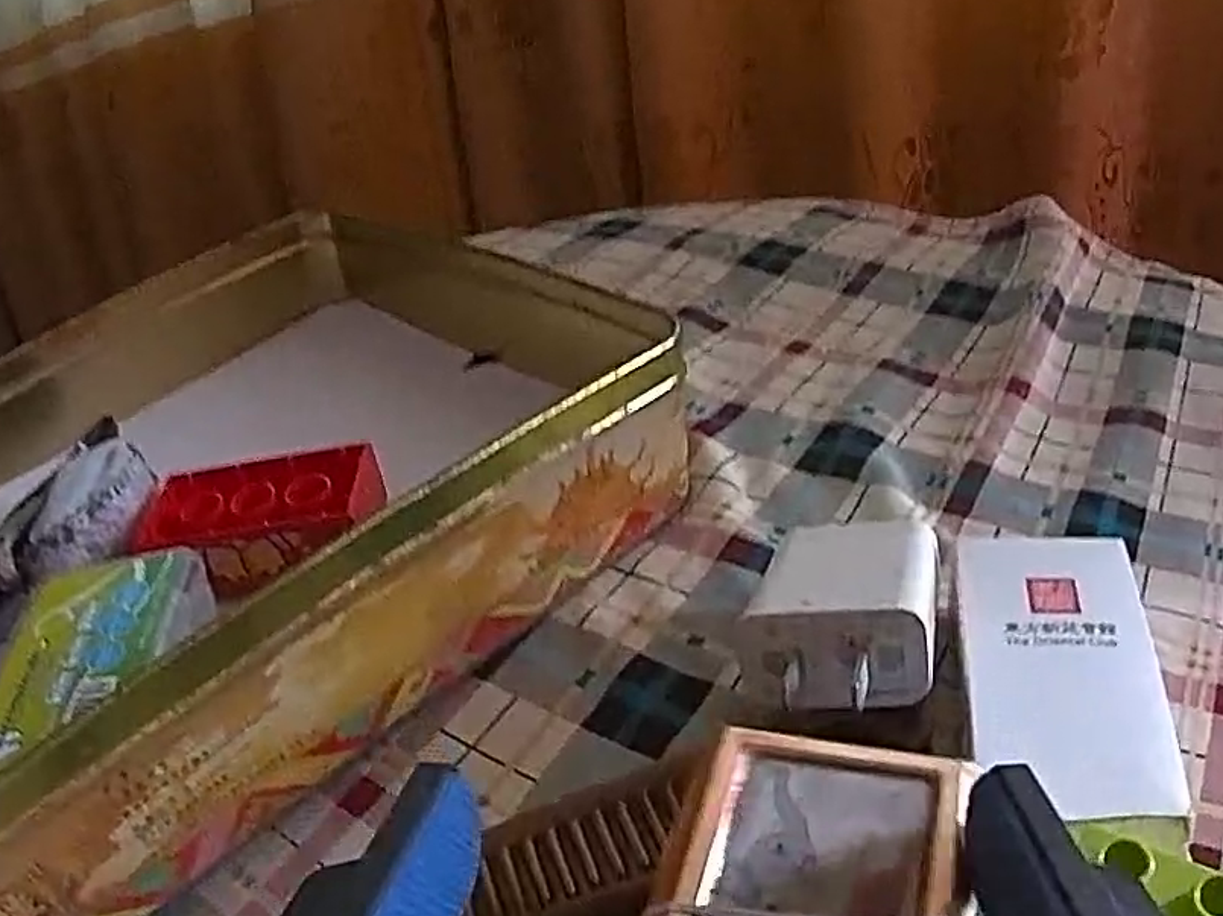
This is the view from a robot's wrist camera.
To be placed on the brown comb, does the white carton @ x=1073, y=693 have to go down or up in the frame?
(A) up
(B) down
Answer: B
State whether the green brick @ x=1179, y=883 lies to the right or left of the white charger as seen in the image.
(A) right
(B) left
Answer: A
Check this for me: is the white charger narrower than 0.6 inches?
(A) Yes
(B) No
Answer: B
